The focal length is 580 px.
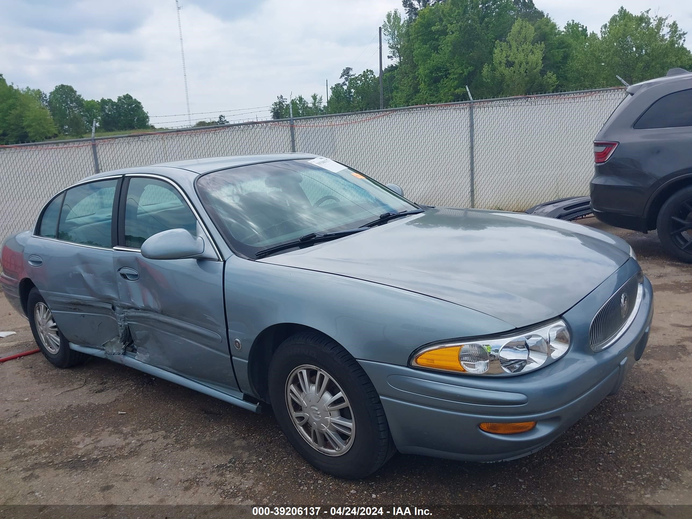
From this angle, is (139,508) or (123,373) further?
(123,373)

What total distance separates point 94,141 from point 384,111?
4.70m

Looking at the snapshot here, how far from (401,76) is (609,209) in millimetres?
74221

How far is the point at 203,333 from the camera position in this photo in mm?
3221

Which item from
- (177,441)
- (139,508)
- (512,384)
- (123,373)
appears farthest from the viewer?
(123,373)

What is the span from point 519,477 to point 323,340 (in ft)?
3.72

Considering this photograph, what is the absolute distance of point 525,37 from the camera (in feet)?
191

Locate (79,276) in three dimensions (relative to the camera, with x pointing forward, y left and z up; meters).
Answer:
(4.07, 1.88, -0.12)

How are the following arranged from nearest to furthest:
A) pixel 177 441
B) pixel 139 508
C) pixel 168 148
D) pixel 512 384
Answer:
1. pixel 512 384
2. pixel 139 508
3. pixel 177 441
4. pixel 168 148

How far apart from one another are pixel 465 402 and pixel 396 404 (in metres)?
0.31

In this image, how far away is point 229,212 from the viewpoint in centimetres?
334

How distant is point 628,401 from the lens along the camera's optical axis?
3301 millimetres

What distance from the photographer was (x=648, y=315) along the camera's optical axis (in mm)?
3059

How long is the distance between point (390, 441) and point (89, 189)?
3.02 meters

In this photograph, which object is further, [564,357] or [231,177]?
[231,177]

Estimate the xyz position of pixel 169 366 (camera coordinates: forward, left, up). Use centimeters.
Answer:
(359, 109, -67)

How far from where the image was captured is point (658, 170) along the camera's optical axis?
5.93m

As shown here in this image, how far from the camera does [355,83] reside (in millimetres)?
77875

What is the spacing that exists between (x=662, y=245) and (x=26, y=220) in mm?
8997

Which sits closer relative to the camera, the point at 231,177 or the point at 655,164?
the point at 231,177

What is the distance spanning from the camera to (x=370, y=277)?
264 centimetres

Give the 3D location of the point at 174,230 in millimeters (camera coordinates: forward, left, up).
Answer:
(3145, 934, 157)

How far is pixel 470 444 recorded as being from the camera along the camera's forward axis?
235 centimetres
